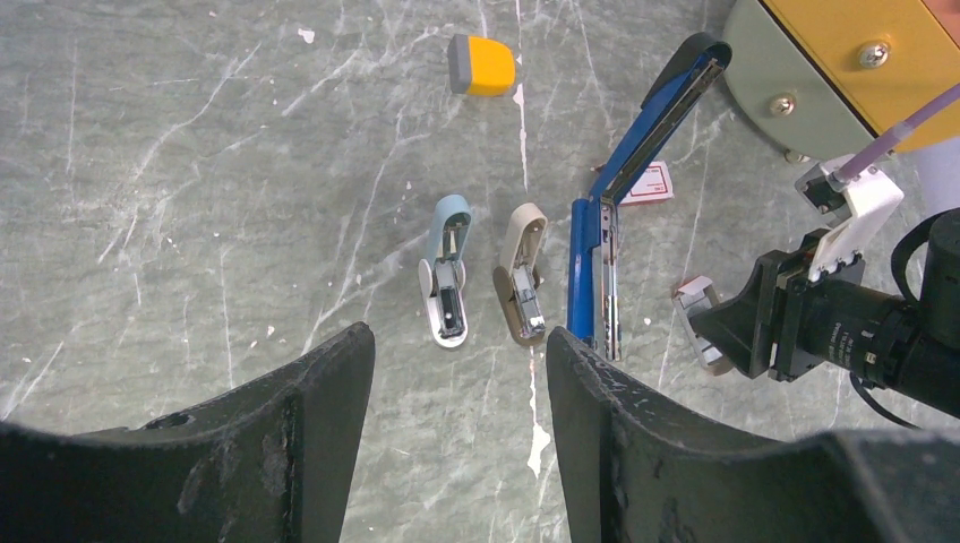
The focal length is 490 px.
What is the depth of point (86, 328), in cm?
28.2
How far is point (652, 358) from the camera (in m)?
0.43
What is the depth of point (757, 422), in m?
0.46
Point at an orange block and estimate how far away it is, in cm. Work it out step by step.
Location: (485, 65)
Edge pixels: (449, 63), (515, 68)
Size in pixels = sqrt((515 - 449)**2 + (68 - 63)**2) = 66 px
True size ~ 5.6 cm
Distance from the camera = focal length * true size / size in pixels = 490 * 5.6 / 66 = 41.6 cm
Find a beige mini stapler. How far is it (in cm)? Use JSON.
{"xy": [521, 283], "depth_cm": 37.2}
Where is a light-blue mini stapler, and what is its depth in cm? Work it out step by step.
Location: (447, 283)
Edge pixels: (418, 270), (464, 272)
Size in pixels = sqrt((464 - 418)**2 + (272 - 270)**2) = 46 px
True size ~ 3.3 cm
Distance from the camera = focal length * true size / size in pixels = 490 * 3.3 / 46 = 35.2 cm
